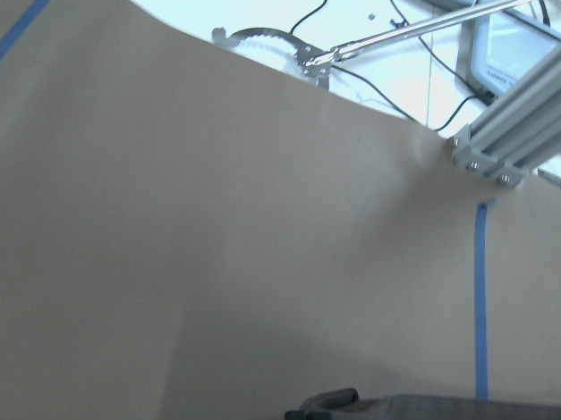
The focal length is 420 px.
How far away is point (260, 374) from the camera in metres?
0.252

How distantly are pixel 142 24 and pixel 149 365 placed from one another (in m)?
0.269

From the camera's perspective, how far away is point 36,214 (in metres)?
0.255

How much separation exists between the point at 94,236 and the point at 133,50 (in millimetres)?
160

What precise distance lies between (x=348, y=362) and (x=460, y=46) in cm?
56.7

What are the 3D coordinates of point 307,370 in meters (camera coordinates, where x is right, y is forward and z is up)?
(0.017, 0.262, -0.101)

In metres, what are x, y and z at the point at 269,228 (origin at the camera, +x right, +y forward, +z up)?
(-0.008, 0.298, -0.013)

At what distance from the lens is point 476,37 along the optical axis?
0.634 metres

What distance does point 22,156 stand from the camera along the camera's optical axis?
0.268 m

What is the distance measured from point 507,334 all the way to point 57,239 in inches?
12.83

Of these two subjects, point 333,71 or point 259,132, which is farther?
point 333,71

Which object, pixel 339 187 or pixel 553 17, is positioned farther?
pixel 553 17

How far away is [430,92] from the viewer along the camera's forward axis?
581 millimetres

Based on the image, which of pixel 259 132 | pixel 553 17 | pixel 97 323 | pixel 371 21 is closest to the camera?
pixel 97 323

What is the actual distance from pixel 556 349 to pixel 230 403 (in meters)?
0.260

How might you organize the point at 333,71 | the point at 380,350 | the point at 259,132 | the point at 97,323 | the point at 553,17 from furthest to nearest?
the point at 553,17 > the point at 333,71 > the point at 259,132 > the point at 380,350 > the point at 97,323

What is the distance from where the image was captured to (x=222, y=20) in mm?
526

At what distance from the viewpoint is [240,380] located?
0.812 feet

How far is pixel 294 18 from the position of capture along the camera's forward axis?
56.8cm

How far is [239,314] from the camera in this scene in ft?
0.869

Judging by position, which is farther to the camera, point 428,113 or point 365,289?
point 428,113

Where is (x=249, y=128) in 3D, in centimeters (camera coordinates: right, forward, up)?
(-2.5, 33.1, 6.5)

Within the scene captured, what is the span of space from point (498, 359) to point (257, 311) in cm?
18.5
